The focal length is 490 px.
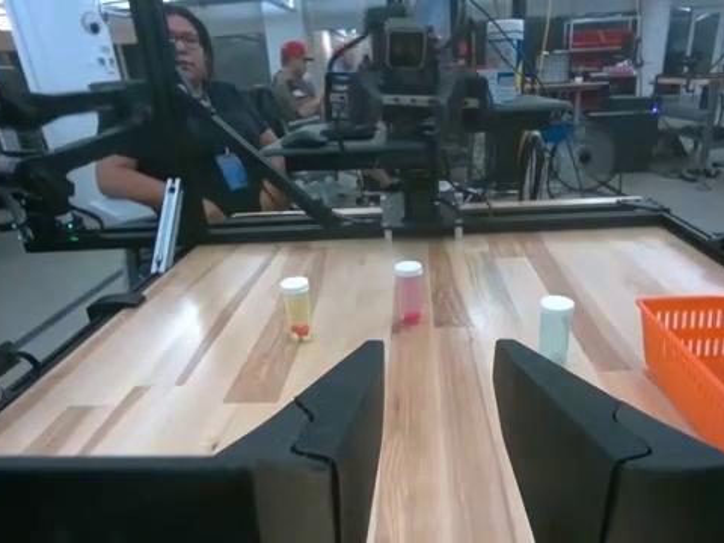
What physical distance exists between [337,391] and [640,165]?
13.189 ft

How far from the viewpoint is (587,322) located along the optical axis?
47.4cm

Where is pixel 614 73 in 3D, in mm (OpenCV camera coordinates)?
(1766, -1387, 3293)

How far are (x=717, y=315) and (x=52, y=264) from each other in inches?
146.14

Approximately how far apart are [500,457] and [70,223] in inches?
31.07

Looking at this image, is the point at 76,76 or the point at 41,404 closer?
the point at 41,404

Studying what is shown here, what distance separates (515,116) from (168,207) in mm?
860

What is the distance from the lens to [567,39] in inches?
129.26

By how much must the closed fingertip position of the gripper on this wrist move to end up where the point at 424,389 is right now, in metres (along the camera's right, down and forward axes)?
(0.034, 0.078, 0.290)

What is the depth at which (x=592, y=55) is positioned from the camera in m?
3.31

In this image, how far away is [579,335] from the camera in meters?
0.45

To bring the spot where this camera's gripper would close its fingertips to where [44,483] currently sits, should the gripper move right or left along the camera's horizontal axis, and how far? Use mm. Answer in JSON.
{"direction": "left", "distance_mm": 40}

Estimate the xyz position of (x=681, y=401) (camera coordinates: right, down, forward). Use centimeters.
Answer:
(23.0, 9.4, 33.6)

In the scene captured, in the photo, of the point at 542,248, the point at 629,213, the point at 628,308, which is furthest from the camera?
the point at 629,213

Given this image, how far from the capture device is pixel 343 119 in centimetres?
56.7

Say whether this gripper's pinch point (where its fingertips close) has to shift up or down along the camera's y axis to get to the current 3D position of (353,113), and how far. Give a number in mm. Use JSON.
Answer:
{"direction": "up", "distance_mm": 196}

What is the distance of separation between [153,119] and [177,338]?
362mm

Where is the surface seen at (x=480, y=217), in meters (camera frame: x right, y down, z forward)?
(0.187, -0.084, 0.762)

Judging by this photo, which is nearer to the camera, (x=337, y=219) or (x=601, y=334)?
(x=601, y=334)

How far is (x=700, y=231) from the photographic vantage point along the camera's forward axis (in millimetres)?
643

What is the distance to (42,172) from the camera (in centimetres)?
76.9

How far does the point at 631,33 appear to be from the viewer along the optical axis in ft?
10.65

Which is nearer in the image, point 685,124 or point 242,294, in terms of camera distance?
point 242,294

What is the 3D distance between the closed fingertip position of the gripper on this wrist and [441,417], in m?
0.28

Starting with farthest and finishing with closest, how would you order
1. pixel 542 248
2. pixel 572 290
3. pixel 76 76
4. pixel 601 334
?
1. pixel 76 76
2. pixel 542 248
3. pixel 572 290
4. pixel 601 334

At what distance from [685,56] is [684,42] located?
93mm

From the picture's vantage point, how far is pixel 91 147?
75.0cm
